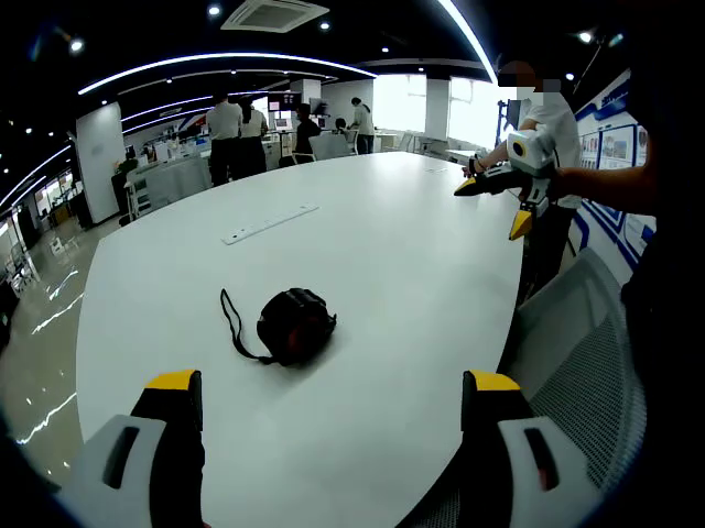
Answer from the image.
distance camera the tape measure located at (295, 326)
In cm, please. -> About 23.5 centimetres.
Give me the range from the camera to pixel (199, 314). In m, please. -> About 0.330 metres.
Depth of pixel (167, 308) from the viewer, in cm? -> About 33.2 centimetres.
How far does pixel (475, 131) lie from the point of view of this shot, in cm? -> About 412.6 centimetres.
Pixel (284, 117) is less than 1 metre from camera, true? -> No.
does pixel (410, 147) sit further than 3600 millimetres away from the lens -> Yes.
